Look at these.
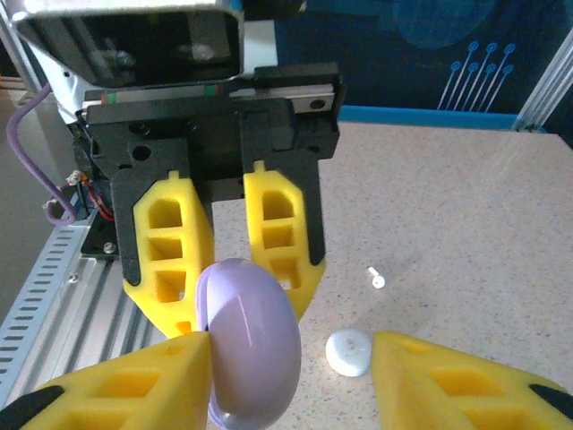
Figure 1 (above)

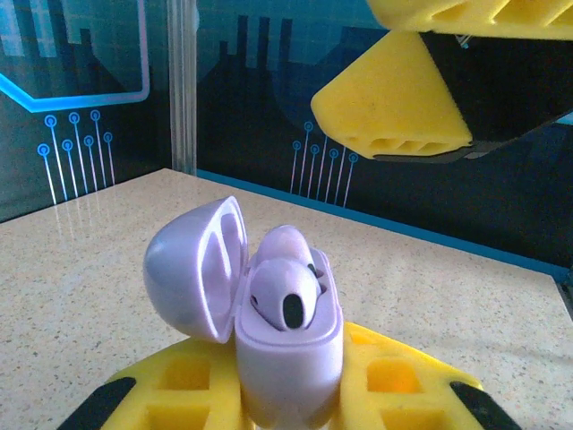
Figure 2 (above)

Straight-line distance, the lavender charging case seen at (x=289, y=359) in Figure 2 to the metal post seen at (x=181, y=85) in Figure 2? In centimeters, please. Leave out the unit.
72.3
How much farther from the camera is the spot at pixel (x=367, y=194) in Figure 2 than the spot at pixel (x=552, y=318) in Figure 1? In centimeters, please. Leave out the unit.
20.9
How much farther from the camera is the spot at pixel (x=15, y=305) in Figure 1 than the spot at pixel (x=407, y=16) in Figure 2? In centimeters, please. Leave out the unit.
30.8
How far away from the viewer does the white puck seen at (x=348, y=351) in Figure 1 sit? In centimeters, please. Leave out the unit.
35.3
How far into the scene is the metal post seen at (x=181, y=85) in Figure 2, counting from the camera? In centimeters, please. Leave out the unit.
68.9
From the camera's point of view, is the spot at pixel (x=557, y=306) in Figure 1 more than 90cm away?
No
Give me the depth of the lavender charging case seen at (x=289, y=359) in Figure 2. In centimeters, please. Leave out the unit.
5.6
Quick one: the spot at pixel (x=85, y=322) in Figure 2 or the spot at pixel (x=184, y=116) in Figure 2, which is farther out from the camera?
spot at pixel (x=184, y=116) in Figure 2
